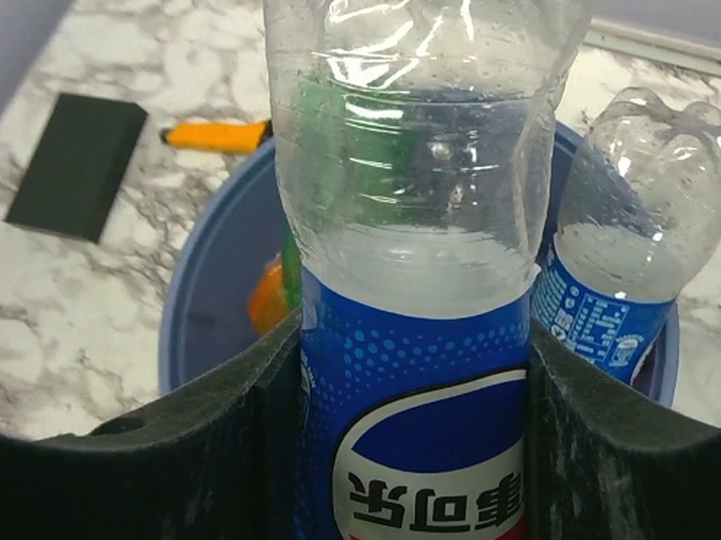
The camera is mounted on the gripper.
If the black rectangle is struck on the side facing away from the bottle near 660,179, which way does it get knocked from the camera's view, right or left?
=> Right.
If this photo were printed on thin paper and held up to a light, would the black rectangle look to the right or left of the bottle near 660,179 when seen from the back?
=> Right.
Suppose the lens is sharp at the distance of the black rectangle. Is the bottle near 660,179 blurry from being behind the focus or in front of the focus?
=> In front of the focus.
